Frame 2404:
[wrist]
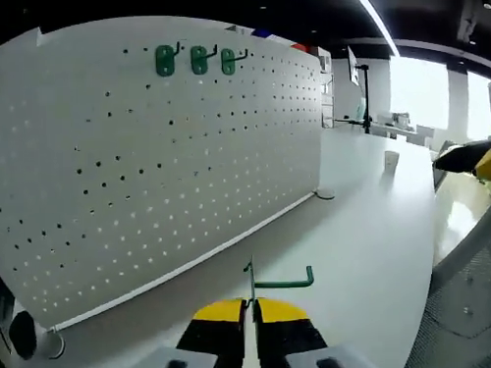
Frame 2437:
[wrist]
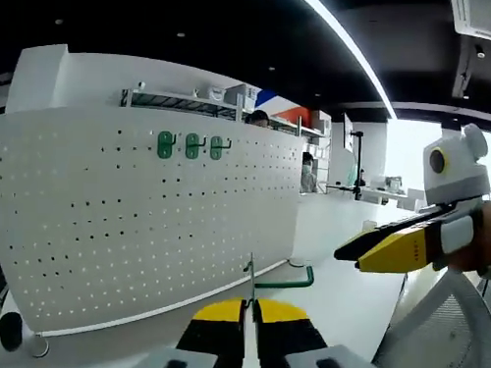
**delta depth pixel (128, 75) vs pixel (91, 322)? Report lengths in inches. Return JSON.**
{"value_in": 78.0}

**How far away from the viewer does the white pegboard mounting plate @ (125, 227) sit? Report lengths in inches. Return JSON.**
{"value_in": 11.1}

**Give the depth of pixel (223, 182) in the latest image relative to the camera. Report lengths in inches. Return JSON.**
{"value_in": 15.9}

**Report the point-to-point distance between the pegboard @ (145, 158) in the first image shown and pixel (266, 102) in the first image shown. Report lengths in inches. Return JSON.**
{"value_in": 9.0}

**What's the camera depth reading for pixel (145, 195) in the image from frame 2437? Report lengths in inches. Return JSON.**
{"value_in": 11.8}

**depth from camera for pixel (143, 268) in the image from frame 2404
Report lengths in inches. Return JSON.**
{"value_in": 10.4}

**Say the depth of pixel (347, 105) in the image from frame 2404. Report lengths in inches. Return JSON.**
{"value_in": 178.6}

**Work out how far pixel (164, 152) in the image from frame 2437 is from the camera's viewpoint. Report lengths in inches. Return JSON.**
{"value_in": 12.4}

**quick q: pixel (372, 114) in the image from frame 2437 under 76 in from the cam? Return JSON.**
{"value": false}

